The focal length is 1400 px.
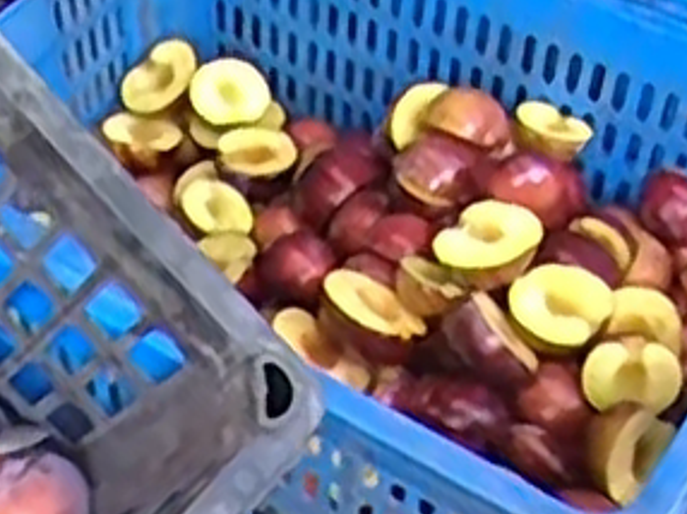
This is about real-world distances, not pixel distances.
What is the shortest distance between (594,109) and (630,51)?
0.055 metres

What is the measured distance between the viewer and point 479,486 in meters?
0.606

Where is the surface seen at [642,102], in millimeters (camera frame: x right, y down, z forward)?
(184, -95, 855)

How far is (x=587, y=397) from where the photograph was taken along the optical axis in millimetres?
790

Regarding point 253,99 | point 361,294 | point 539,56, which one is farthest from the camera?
point 253,99

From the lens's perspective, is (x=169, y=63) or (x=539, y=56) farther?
(x=169, y=63)

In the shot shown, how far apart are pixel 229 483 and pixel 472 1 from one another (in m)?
0.464

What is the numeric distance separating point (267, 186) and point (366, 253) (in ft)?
0.482

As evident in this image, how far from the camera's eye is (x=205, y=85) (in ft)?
3.268

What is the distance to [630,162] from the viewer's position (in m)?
0.896

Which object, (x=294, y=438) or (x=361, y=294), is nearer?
(x=294, y=438)

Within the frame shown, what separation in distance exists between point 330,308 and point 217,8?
31.7 centimetres

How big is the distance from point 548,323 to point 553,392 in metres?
0.040

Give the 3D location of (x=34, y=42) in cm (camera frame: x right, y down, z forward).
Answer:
(-19.7, -13.8, 90.4)

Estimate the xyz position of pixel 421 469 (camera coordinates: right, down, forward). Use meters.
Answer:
(0.035, 0.095, 0.624)

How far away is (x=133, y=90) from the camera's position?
103.0 cm

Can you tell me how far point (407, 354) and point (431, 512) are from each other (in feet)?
0.460

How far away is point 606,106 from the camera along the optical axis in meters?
0.875

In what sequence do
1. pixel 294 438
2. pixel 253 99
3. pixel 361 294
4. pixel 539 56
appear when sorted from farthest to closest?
1. pixel 253 99
2. pixel 539 56
3. pixel 361 294
4. pixel 294 438

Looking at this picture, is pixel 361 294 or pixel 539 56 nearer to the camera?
pixel 361 294

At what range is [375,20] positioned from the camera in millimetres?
933

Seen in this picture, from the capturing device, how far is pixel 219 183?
3.038 feet

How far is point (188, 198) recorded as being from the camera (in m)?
0.926
